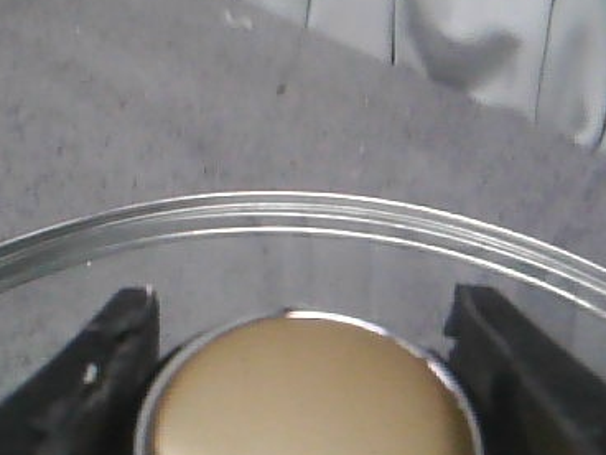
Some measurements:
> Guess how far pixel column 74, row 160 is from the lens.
420mm
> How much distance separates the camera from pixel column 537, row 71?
516mm
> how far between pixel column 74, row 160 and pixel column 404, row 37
243mm
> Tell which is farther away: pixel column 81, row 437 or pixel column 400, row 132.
pixel column 400, row 132
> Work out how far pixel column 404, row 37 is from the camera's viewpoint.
543mm
